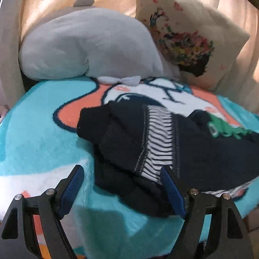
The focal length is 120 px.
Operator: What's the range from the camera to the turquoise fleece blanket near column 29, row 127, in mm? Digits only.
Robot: 138
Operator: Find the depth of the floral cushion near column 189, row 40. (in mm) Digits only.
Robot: 225
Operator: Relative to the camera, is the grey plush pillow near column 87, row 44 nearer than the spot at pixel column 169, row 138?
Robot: no
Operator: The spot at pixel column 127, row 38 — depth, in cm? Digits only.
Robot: 20.9
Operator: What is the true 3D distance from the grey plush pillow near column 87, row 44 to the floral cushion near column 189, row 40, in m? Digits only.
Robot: 0.247
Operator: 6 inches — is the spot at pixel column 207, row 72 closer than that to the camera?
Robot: no
